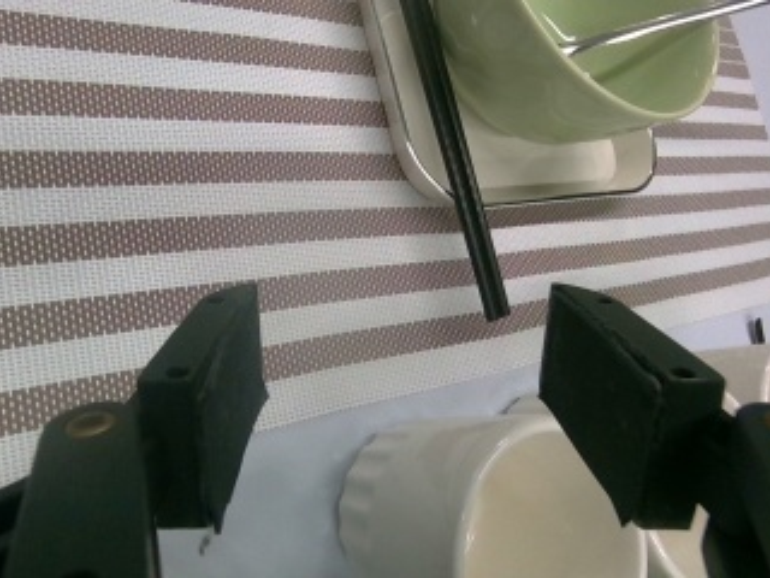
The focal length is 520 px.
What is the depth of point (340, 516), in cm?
16.5
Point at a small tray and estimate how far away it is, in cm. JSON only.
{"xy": [525, 172], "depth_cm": 23.8}
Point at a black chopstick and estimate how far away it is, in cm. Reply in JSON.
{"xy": [431, 63], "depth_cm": 19.8}
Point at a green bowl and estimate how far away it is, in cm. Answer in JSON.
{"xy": [552, 97], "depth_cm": 18.0}
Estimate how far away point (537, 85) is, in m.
0.179
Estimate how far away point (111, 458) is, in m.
0.060
